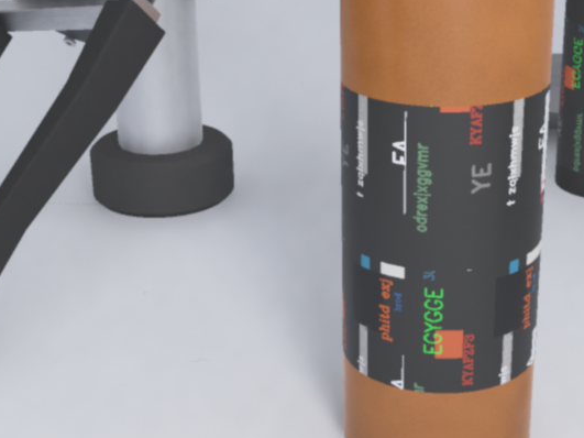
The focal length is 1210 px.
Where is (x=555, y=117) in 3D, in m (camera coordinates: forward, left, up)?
(0.840, -0.183, 0.071)

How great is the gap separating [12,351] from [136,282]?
8.9 cm

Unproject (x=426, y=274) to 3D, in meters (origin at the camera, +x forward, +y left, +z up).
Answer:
(0.430, -0.048, -0.020)

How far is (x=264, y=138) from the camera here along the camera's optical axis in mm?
860

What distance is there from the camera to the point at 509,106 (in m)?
0.410

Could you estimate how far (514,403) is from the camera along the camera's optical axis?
0.460 metres

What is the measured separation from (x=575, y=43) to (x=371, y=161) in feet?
1.079

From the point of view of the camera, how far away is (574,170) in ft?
2.416

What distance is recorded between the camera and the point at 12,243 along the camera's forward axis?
1.256 ft

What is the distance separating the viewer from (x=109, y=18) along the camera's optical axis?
0.393 metres

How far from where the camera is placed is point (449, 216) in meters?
0.420

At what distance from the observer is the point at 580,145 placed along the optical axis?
2.389 ft

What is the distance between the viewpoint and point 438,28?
39.6 cm

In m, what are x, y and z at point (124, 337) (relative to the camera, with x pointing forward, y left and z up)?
(0.582, 0.080, -0.057)
